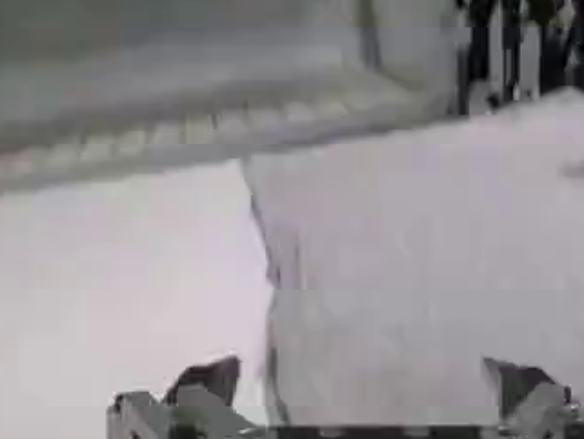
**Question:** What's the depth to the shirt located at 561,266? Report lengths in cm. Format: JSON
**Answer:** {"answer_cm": 36.0}

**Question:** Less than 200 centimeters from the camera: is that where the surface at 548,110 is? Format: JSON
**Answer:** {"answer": true}

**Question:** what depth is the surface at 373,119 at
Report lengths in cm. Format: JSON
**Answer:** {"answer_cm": 102.1}

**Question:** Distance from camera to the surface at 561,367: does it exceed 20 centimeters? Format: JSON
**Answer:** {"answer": true}

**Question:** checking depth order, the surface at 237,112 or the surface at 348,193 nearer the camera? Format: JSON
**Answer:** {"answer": "surface at 348,193"}

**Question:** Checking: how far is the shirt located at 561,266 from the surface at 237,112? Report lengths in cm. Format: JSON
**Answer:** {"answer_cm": 82.9}

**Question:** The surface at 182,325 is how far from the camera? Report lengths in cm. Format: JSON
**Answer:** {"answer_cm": 37.9}

